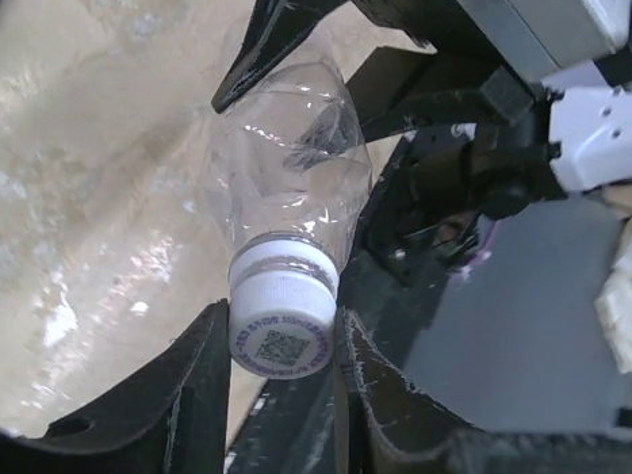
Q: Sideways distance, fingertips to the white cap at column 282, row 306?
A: 0.1 centimetres to the right, more or less.
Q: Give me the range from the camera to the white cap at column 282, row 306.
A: About 13.0 centimetres from the camera.
